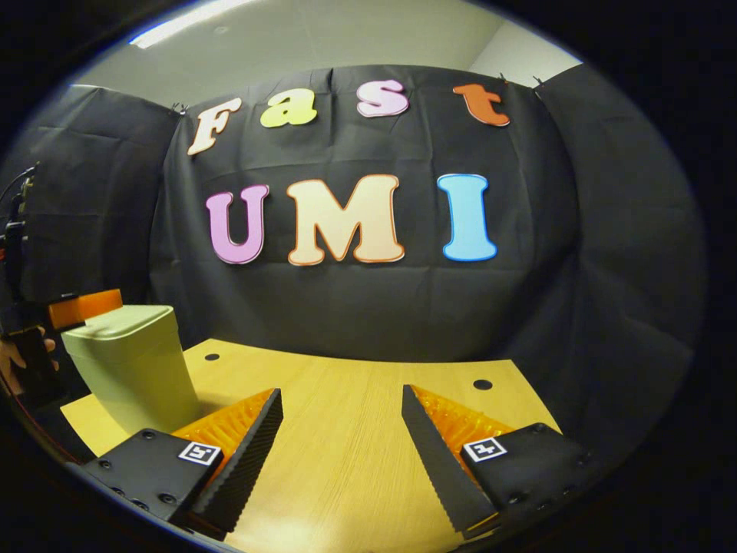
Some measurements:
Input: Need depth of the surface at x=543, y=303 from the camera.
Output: 67cm
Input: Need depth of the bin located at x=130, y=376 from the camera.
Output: 21cm
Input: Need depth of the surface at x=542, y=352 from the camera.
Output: 68cm
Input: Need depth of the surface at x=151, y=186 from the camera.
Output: 78cm
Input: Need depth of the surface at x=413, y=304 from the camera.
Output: 72cm
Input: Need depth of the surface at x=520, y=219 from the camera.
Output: 64cm
